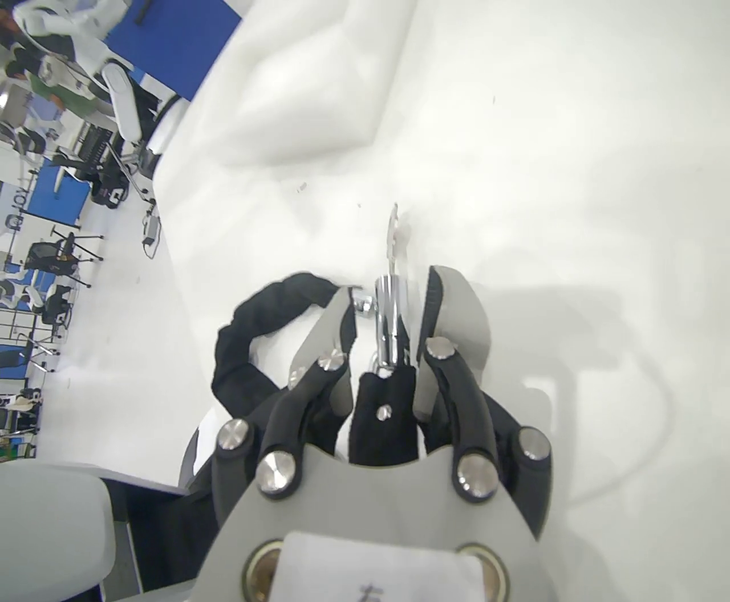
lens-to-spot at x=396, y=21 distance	8.3 inches
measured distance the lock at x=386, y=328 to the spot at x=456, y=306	1.3 inches
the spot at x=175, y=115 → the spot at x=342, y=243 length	108.0 inches
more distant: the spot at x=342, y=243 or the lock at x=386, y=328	the spot at x=342, y=243
